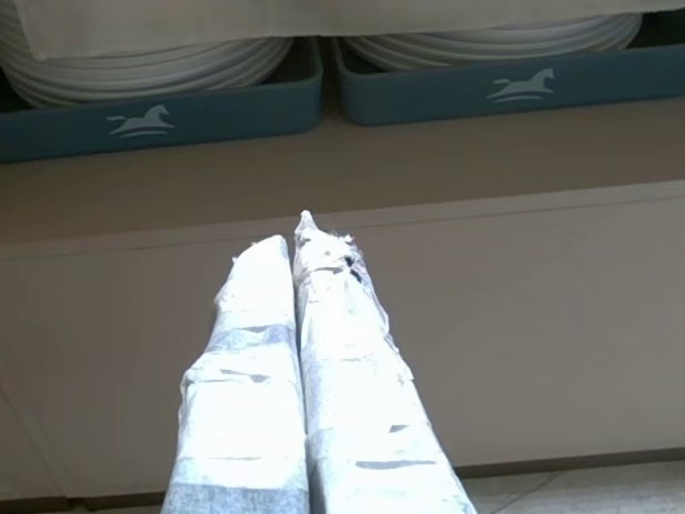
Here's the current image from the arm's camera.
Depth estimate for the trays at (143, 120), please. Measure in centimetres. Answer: around 49.2cm
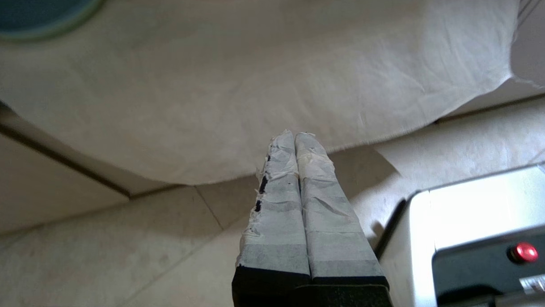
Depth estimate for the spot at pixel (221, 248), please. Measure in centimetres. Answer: around 70.8cm
